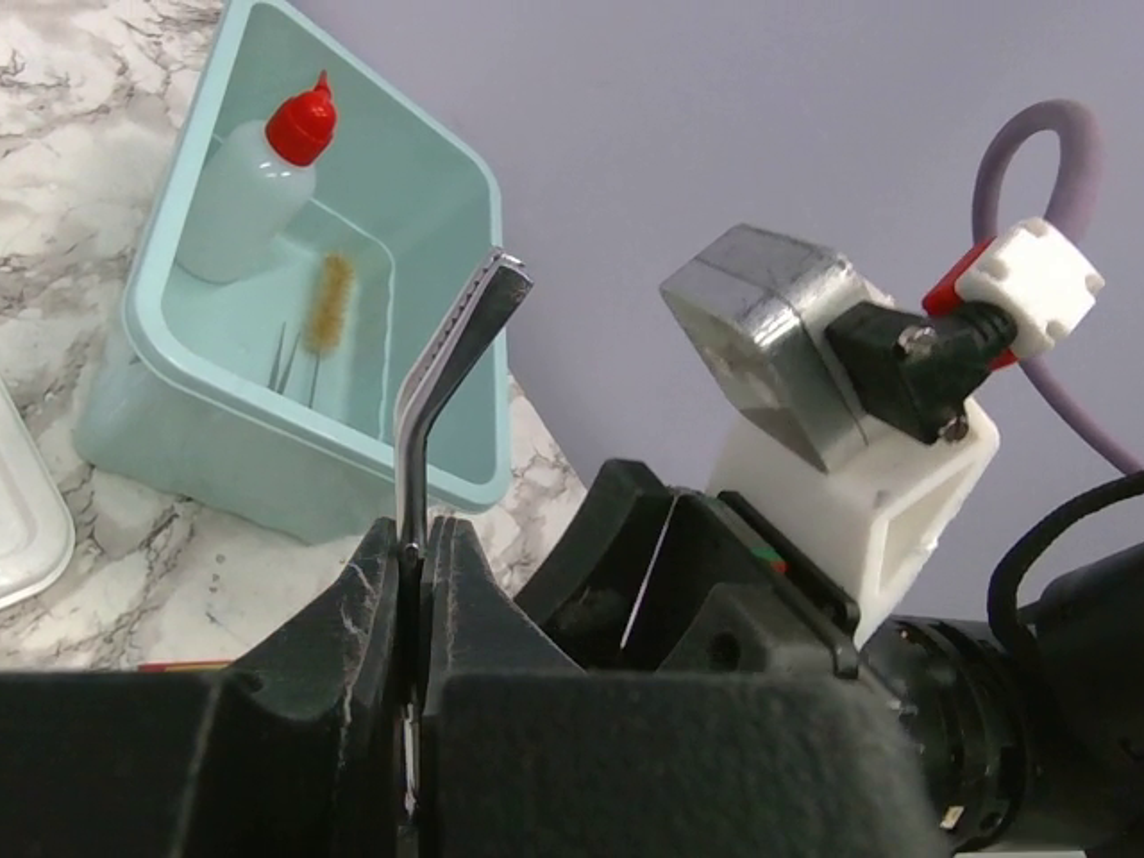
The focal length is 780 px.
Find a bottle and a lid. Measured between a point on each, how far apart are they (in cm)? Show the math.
Bottle: pixel (252, 192), depth ≈ 46.2 cm
Lid: pixel (301, 126), depth ≈ 44.0 cm
Offset across the image ≈ 4.5 cm
Depth offset = 46.2 − 44.0 = 2.2 cm
Straight-line distance = √(offset across the image² + depth offset²) = √(4.5² + 2.2²) = 5.0 cm
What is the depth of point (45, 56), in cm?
51.1
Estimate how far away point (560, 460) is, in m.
0.736
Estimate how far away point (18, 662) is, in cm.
35.4
